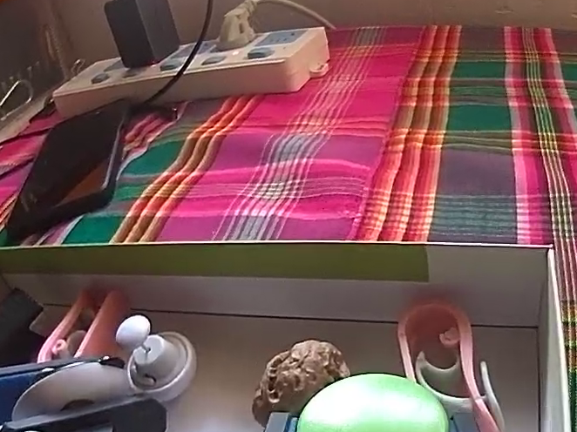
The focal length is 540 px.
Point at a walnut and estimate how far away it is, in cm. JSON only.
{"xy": [314, 364], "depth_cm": 14.3}
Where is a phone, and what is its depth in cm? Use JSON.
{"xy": [71, 179], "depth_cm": 29.4}
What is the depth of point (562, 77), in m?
0.325
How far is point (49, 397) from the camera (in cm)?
13.6
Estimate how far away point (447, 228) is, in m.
0.221
